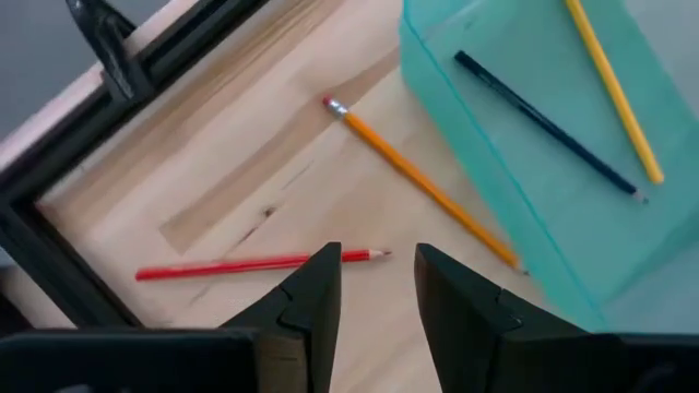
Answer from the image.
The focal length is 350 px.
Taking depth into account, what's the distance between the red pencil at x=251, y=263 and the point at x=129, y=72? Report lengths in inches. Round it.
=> 6
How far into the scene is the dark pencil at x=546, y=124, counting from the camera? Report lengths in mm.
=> 253
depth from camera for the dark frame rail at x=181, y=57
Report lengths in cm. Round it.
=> 23
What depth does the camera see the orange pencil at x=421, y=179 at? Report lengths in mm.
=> 248
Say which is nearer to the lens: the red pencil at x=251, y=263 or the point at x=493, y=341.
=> point at x=493, y=341
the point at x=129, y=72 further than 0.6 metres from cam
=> no
